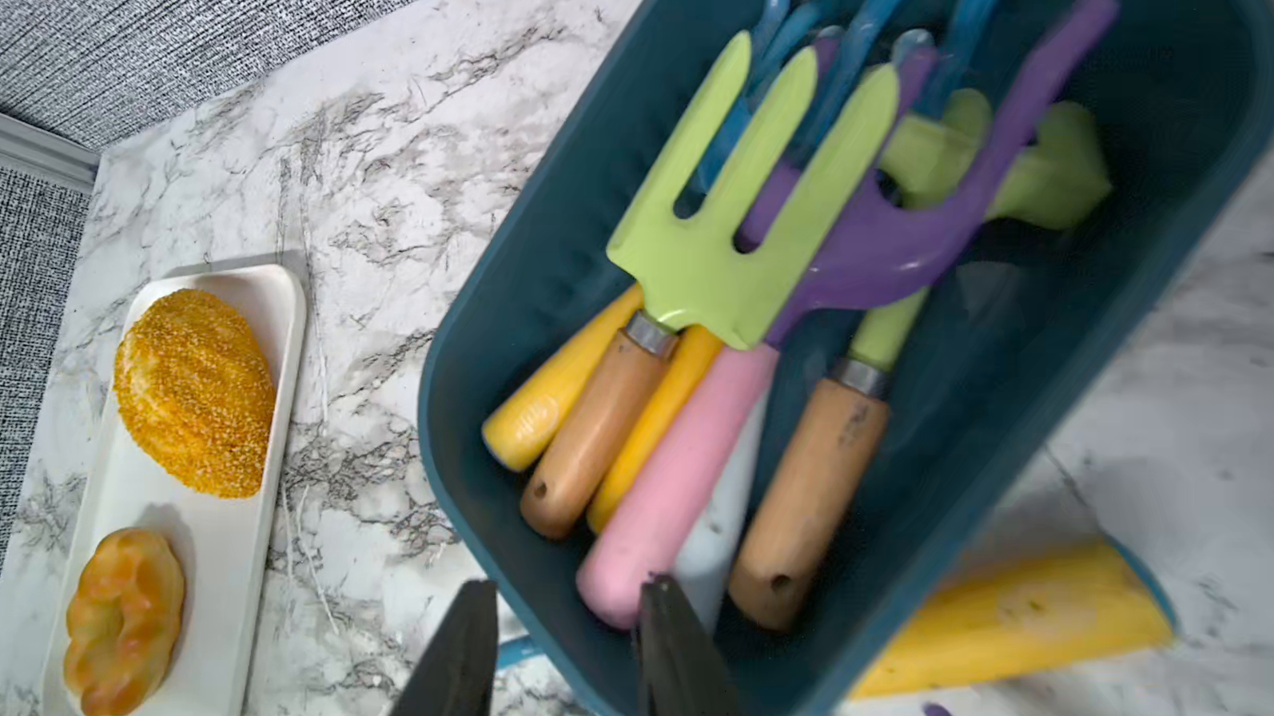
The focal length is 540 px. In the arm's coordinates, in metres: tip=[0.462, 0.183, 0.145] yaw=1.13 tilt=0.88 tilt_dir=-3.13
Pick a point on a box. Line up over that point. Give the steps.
Box: at (1187, 50)
Where the gripper would land: (704, 556)
Offset right in the image ≈ 0.135 m
Offset up in the image ≈ 0.118 m
Image right, in the arm's axes = (cos(yaw), sin(yaw)) = (cos(1.13), sin(1.13)) = (0.427, 0.904)
Image up, in the arm's axes = (-sin(yaw), cos(yaw)) = (-0.904, 0.427)
Move = offset right * image right + offset up * image up = 0.135 * (0.427, 0.904) + 0.118 * (-0.904, 0.427) = (-0.049, 0.172) m
Target = tip + move = (0.462, 0.183) + (-0.049, 0.172) = (0.413, 0.355) m
Distance to move = sqrt((-0.049)^2 + 0.172^2) = 0.179 m
Lined up before the move (within 0.02 m)? 0.179 >= 0.02, so no
